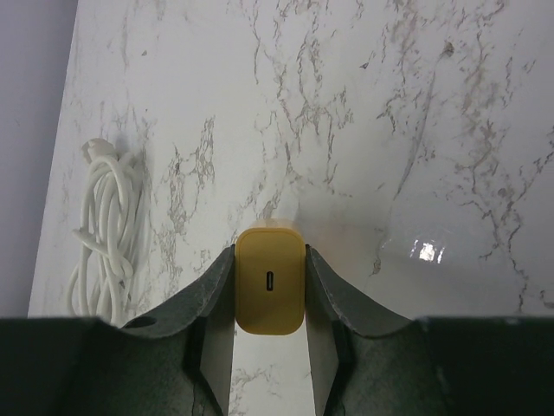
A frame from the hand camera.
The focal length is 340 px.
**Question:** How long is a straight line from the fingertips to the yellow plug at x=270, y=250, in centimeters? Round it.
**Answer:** 2 cm

